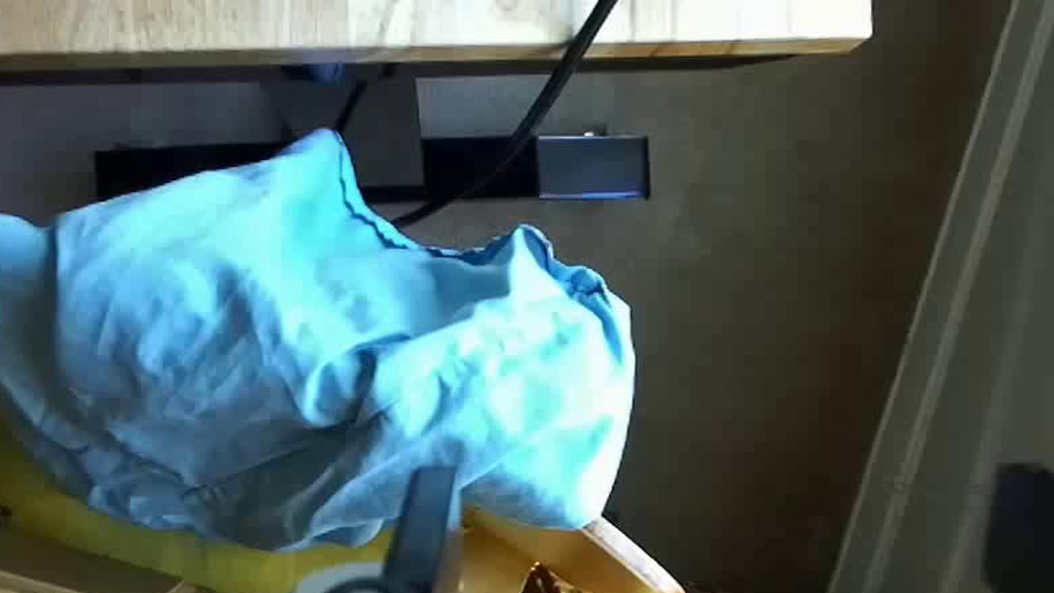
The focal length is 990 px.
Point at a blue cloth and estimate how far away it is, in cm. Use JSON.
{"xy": [244, 354], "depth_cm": 49.6}
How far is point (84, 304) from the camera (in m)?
0.49
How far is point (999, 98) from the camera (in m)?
1.08
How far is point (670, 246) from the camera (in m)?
1.24
